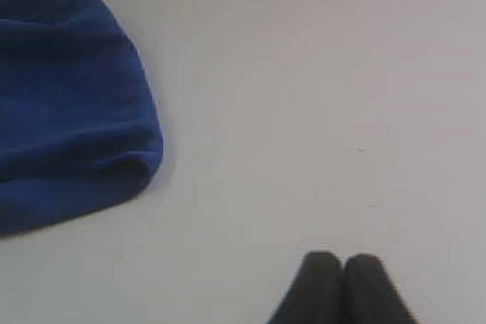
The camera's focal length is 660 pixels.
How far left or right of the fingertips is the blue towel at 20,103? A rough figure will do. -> 8 inches to the left.
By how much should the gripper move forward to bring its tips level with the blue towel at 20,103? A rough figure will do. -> Roughly 12 inches.
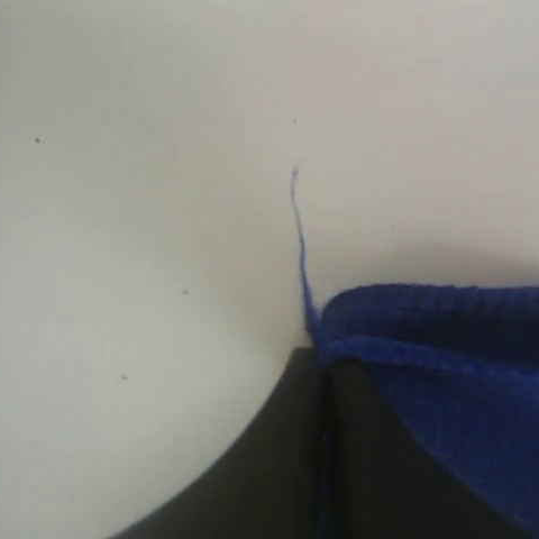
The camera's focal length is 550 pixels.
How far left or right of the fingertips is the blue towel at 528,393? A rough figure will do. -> 2 inches to the right.
